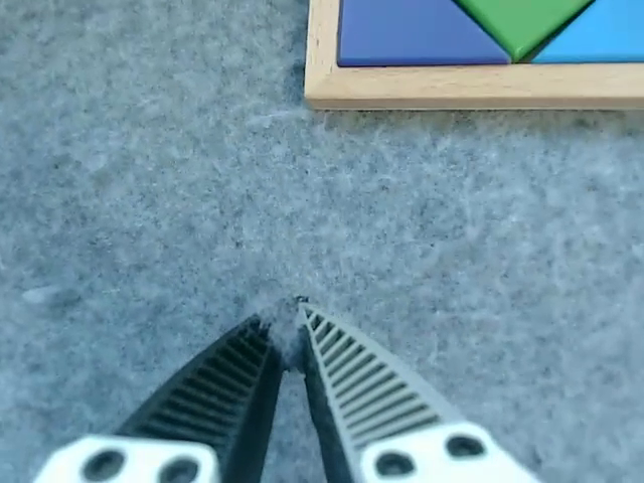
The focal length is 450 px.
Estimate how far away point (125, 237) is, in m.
0.146
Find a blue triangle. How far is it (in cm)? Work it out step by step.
Pixel: (383, 32)
Opposite edges: (339, 33), (485, 33)
Span in pixels = 485 - 339 = 146 px
Physical span ≈ 4.0 cm
Distance from the camera = focal length * physical span / span in pixels = 450 * 4.0 / 146 = 12.3 cm
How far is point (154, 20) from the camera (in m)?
0.150
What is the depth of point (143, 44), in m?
0.150
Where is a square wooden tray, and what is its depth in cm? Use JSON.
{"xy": [519, 86], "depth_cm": 12.7}
